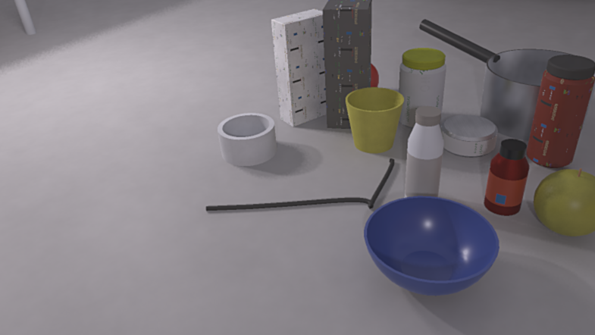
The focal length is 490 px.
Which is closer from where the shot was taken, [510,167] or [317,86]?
[510,167]

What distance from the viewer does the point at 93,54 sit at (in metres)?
1.284

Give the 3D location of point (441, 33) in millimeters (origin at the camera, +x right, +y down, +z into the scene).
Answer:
(272, -252, 909)

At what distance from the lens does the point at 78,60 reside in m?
1.255

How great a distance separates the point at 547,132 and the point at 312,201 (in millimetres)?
345

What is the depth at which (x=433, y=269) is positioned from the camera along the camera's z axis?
54.6 centimetres

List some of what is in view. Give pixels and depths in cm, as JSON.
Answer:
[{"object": "box", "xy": [346, 54], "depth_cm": 77.5}, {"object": "bottle", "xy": [507, 178], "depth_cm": 59.3}, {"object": "jar", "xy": [421, 82], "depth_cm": 77.8}, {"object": "cup", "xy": [374, 123], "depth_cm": 73.4}]

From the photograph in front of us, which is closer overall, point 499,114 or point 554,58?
point 554,58

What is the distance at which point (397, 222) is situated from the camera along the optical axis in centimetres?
58.2

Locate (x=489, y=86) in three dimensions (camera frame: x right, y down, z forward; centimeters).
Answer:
(31.6, -13.3, 79.4)

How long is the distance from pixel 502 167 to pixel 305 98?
0.375 metres

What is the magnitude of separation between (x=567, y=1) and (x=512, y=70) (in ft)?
2.469

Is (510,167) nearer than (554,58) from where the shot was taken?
Yes

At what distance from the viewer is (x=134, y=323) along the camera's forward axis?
0.517m

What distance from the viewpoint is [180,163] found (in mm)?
788

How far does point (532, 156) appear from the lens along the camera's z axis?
2.336ft

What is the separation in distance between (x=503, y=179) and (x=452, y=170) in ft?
0.407

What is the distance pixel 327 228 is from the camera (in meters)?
0.625
